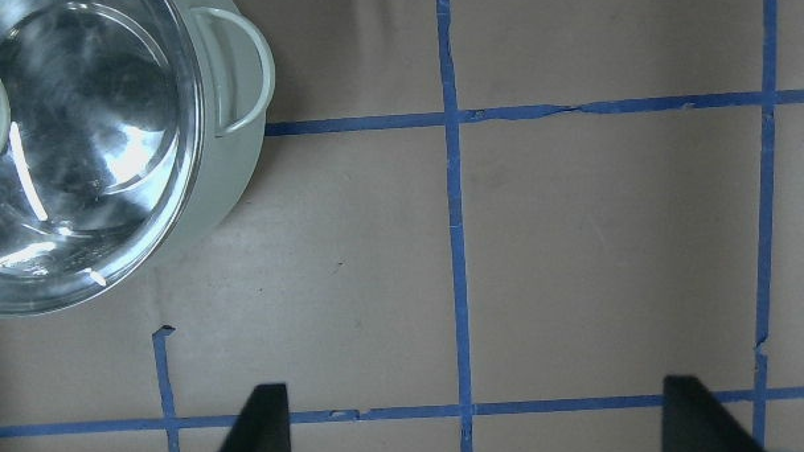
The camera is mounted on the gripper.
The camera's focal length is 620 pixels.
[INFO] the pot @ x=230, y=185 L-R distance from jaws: 14 centimetres left
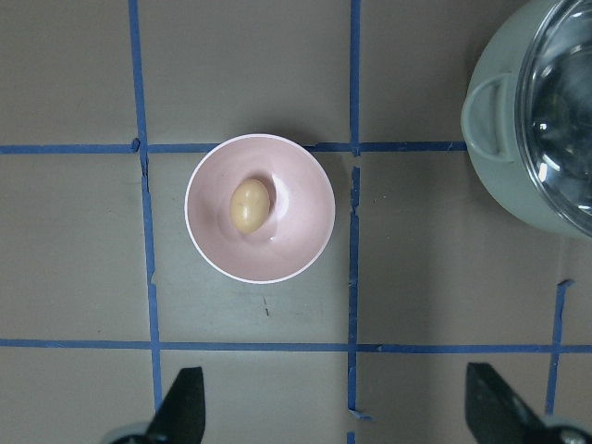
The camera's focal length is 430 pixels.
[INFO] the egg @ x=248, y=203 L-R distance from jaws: 7 centimetres left
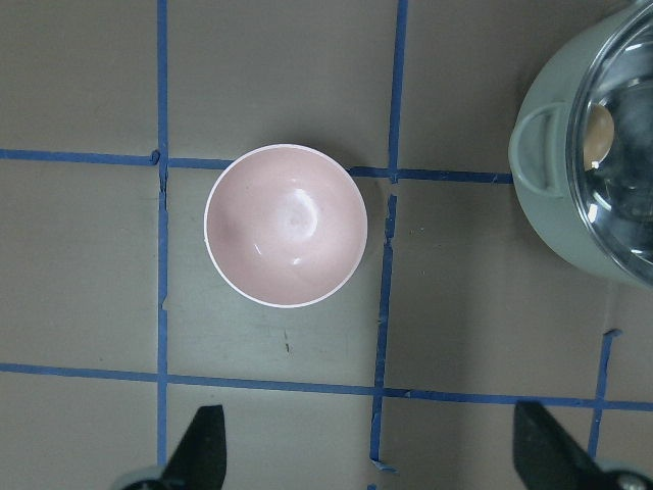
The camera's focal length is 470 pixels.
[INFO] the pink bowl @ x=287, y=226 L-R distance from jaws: 6 centimetres left
